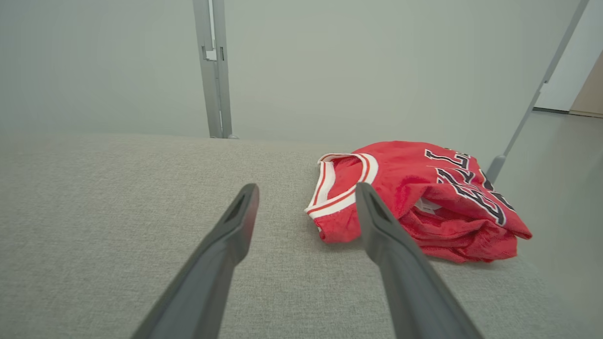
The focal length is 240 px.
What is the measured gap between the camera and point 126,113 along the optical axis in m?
0.744

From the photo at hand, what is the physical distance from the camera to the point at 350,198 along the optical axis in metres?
0.254

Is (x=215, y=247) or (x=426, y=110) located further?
(x=426, y=110)

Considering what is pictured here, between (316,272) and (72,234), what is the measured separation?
0.246m

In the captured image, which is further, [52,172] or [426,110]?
[426,110]

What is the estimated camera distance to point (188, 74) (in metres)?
0.697

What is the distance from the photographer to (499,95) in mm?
738

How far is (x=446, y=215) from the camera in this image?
0.831ft

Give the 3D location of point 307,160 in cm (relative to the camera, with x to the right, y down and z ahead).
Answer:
(1.0, -1.5, 41.3)

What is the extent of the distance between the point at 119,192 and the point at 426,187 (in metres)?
0.349

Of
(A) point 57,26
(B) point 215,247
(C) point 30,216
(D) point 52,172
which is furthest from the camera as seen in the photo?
(A) point 57,26

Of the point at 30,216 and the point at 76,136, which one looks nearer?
the point at 30,216

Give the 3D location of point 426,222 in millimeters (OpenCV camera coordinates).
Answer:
(124, 54, 245)

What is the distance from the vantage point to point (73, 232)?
0.771 feet

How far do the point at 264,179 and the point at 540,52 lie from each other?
34.52 inches

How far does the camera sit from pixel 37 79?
0.683 metres

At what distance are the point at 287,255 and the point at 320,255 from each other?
0.108 ft

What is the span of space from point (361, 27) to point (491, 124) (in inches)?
20.64

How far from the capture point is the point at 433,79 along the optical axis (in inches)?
28.33

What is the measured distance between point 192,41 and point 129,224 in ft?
1.930

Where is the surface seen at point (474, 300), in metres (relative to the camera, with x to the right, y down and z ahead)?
(0.159, 0.121, 0.223)

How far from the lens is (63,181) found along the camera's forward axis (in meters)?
0.304

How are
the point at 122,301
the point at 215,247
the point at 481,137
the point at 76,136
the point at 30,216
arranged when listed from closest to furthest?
the point at 215,247 → the point at 122,301 → the point at 30,216 → the point at 76,136 → the point at 481,137
